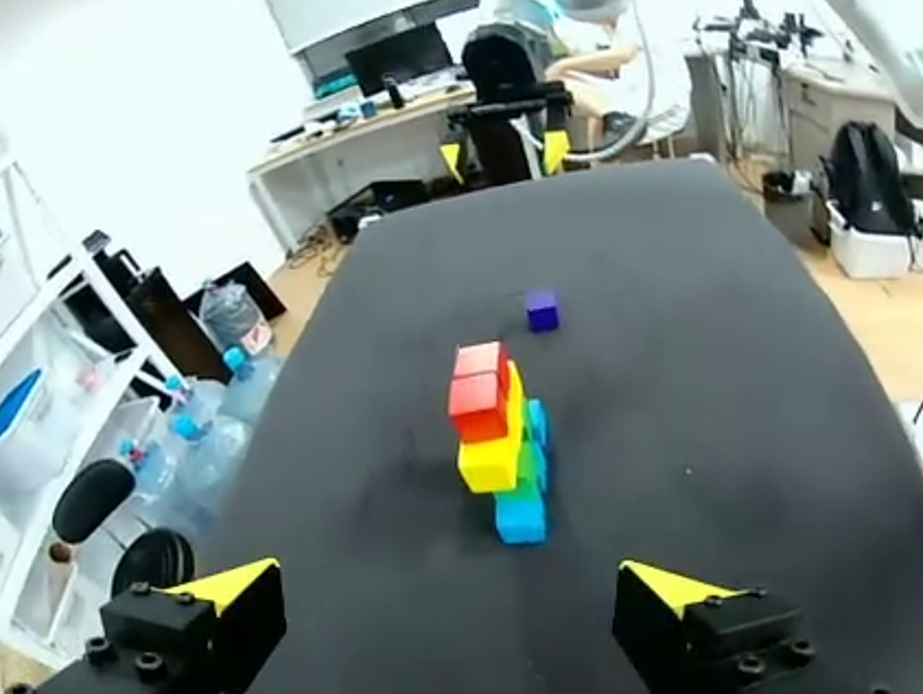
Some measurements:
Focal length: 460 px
Is the width of the red cube located at (475, 395) smaller than 8.6 centimeters? Return a boolean.
Answer: true
Would getting the yellow cube located at (491, 465) to the purple cube located at (543, 318) involve moving it closer to the camera or farther from the camera?
Answer: farther
From where the camera sits, is the purple cube located at (543, 318) farther or closer than the red cube located at (475, 395)?
Answer: farther
